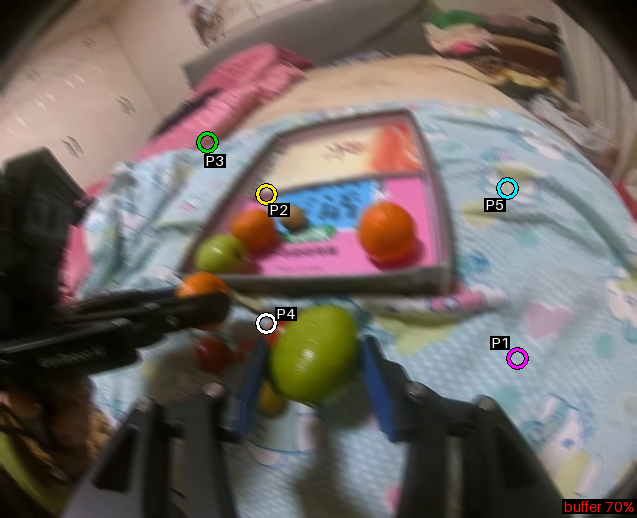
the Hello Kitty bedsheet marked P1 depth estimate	10.1 centimetres.
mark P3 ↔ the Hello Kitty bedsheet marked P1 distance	72.1 centimetres.
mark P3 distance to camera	53.0 centimetres.
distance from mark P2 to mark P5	25.9 centimetres.
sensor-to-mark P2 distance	27.3 centimetres.
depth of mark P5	16.0 centimetres.
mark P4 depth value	17.6 centimetres.
